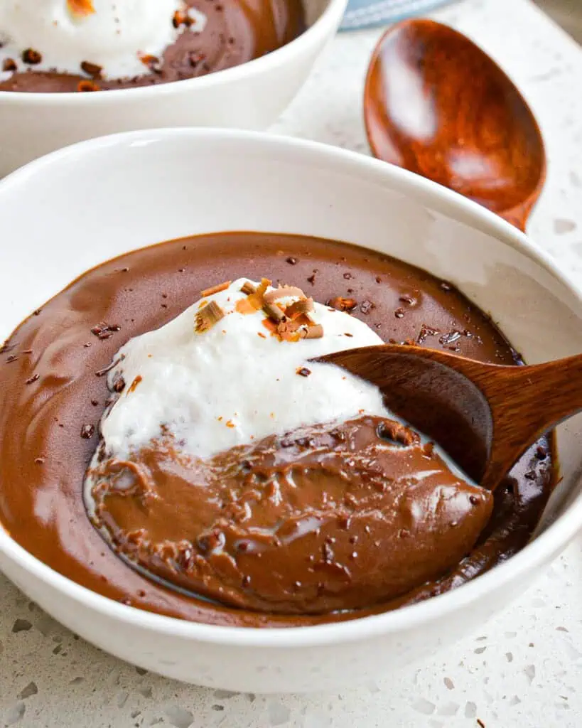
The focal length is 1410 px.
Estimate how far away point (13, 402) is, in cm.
27.3
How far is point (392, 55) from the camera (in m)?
0.36
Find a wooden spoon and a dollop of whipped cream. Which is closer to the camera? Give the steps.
Wooden spoon: at (454, 119), depth ≈ 35.4 cm
Dollop of whipped cream: at (234, 376), depth ≈ 26.4 cm
Depths: 26.4 < 35.4
Closer to the camera: dollop of whipped cream
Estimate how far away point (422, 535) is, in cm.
24.8
